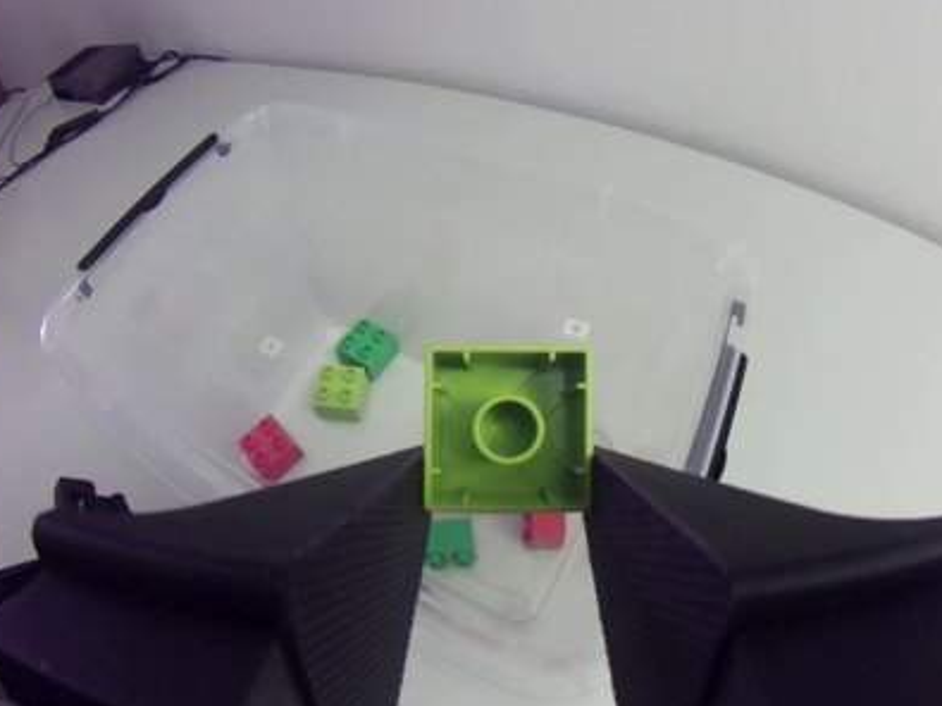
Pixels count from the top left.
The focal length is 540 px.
closest between the green brick at (x=506, y=392) and the container at (x=337, y=223) - The green brick
gripper opening for the green brick at (x=506, y=392) - 3.2 cm
